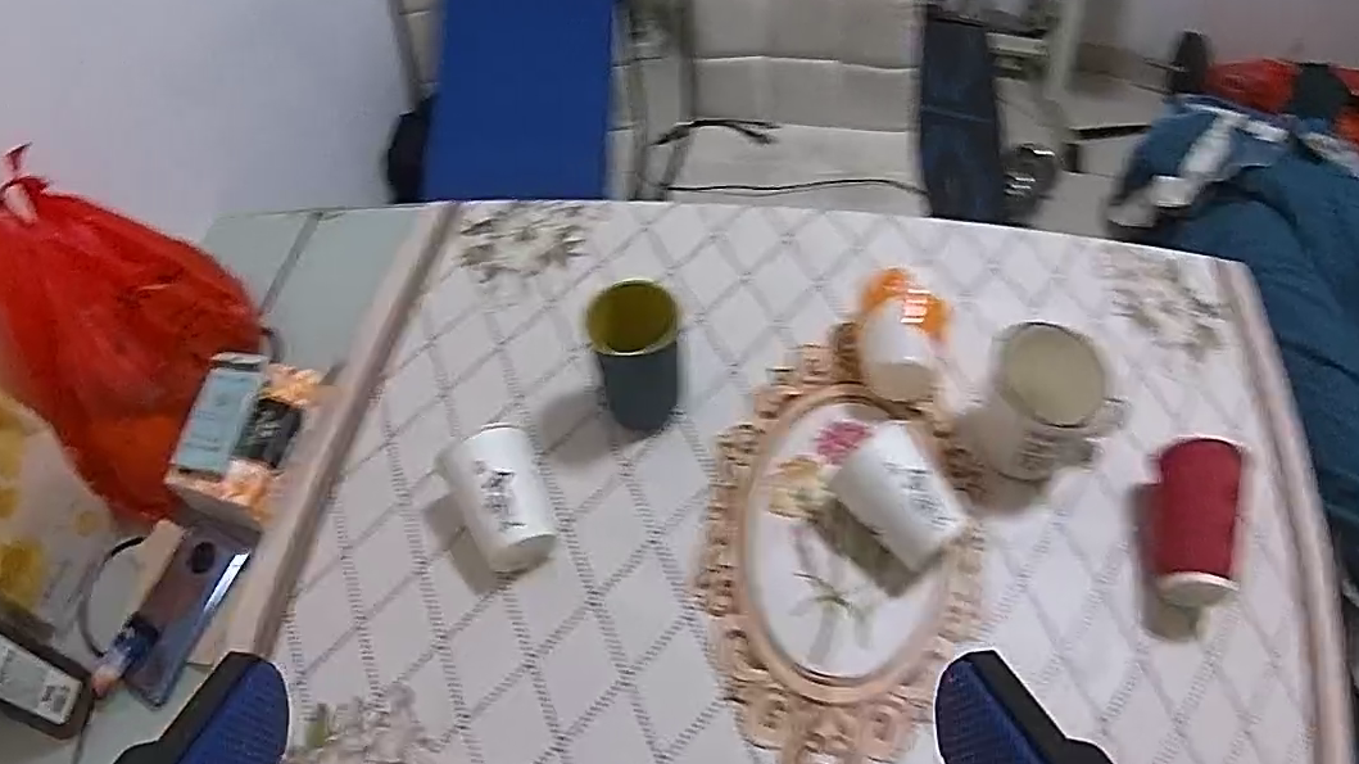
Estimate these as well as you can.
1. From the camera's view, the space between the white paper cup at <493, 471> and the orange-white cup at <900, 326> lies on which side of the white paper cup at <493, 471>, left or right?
right
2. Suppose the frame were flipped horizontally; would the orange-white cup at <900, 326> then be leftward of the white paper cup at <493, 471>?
yes
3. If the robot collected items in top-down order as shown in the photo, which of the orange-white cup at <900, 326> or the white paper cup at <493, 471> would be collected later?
the white paper cup
